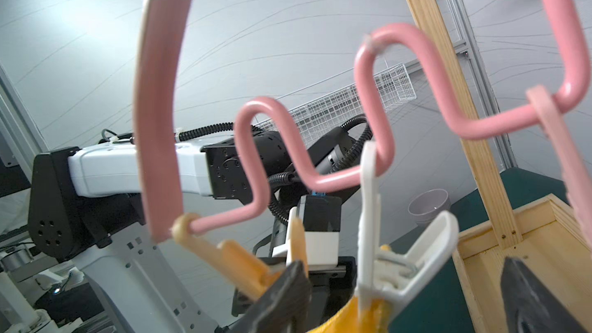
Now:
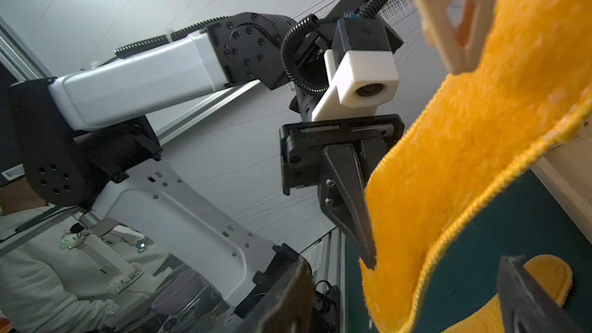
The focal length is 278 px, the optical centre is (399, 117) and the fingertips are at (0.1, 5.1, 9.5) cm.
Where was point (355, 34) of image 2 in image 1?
[311, 212]
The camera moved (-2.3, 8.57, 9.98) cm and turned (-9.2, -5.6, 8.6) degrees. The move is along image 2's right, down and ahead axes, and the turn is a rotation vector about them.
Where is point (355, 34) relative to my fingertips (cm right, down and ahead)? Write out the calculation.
Match in image 1: (311, 212)
Lens distortion: small, but non-square pixels can throw off triangulation
Depth by eye ≈ 17.5 cm
Right of the camera ≈ -2.8 cm
Down from the camera ≈ -4.9 cm
Offset = (right, down, depth) - fingertips = (-2.8, -4.9, 17.5) - (0.1, 5.1, 9.5) = (-2.9, -10.0, 8.0) cm
Between the fingers? no
